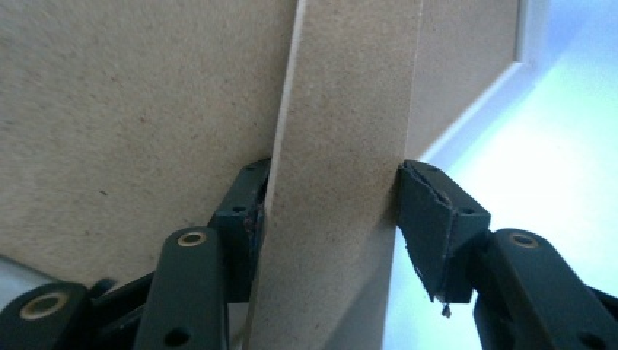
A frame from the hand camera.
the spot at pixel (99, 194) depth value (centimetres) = 9
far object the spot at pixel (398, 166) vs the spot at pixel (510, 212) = spot at pixel (510, 212)
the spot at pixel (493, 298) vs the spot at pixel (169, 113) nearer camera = spot at pixel (493, 298)
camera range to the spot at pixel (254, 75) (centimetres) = 11
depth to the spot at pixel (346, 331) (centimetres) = 9
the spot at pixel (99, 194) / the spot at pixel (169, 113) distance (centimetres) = 3
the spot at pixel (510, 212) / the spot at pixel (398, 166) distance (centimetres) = 11
